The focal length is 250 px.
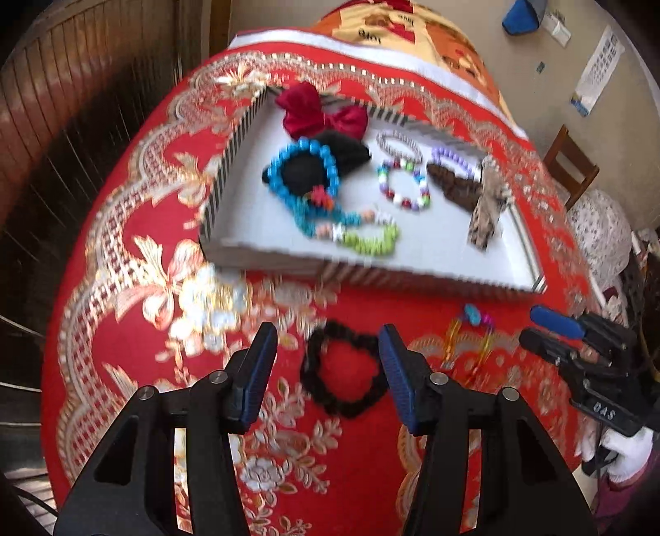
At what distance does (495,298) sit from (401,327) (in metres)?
0.12

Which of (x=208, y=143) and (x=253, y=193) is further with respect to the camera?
(x=208, y=143)

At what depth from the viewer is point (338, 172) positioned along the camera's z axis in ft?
0.73

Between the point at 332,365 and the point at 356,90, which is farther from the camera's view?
the point at 356,90

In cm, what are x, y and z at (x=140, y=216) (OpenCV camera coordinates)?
(-16.0, -4.6, 17.3)

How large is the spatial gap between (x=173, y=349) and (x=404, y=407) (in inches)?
5.71

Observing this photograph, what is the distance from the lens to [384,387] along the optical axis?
0.16 metres

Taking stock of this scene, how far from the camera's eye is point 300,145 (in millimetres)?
187

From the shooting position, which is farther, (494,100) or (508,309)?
(494,100)

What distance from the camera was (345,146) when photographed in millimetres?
220

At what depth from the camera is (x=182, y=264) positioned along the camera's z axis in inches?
6.58

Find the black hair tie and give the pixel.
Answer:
[314,388]

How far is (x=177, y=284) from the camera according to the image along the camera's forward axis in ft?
0.53

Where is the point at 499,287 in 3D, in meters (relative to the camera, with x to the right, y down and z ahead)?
(0.150, 0.015, 0.184)

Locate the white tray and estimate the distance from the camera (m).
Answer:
[413, 252], 0.218 m

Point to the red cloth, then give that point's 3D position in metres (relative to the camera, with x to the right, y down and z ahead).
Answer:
(124, 313), at (-0.146, 0.032, 0.140)

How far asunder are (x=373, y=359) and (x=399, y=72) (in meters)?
0.46

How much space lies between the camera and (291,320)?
6.69 inches

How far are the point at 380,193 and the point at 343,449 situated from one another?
0.22 metres

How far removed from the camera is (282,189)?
18.6cm
